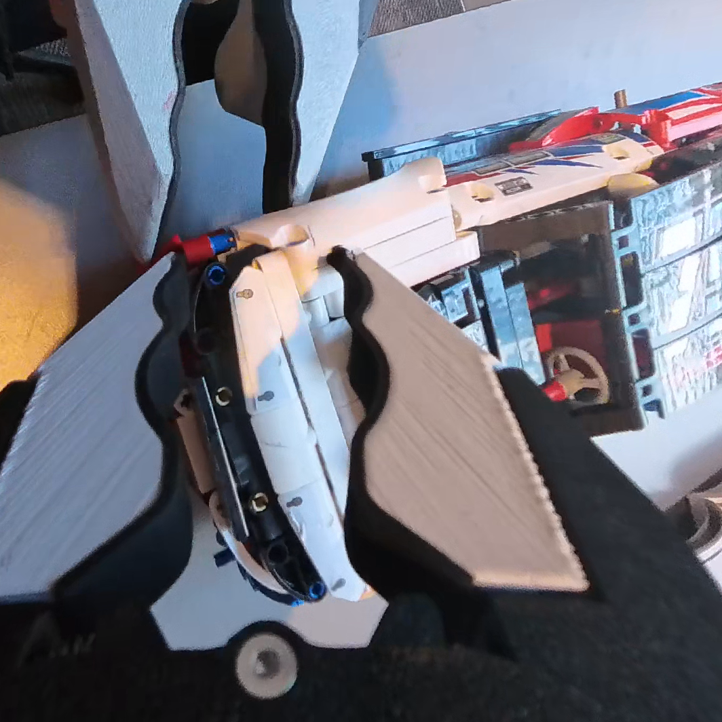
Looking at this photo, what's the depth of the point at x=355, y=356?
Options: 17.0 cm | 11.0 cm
11.0 cm

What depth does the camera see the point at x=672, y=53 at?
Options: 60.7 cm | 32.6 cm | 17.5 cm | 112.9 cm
32.6 cm

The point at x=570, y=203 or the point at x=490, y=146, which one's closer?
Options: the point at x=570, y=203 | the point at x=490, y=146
the point at x=570, y=203

